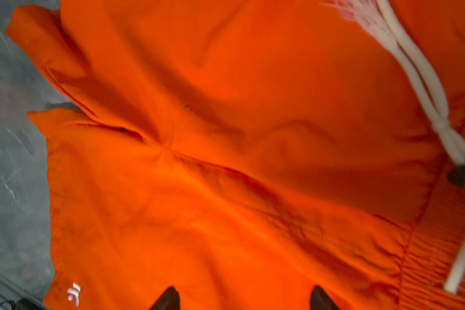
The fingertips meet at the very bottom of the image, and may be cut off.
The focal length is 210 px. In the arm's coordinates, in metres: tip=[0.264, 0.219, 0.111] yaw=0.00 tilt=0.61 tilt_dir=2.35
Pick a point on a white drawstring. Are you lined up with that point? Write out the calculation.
White drawstring: at (381, 23)
Spot straight below the gripper: (281, 243)
Error right in the image ≈ 0.061 m
Error up in the image ≈ 0.142 m
Image right, in the arm's axes = (cos(yaw), sin(yaw)) = (cos(0.00), sin(0.00)) = (1.000, 0.000)
Image up, in the arm's axes = (-sin(yaw), cos(yaw)) = (0.000, 1.000)
Move = error right · image right + error up · image up = 0.061 · (1.000, 0.000) + 0.142 · (0.000, 1.000) = (0.061, 0.142) m
Goal = tip + move = (0.264, 0.219) + (0.061, 0.142) = (0.325, 0.361) m
Length of the move = √(0.061² + 0.142²) = 0.155 m
Lined up (within 0.02 m)? 0.155 ≥ 0.02, so no
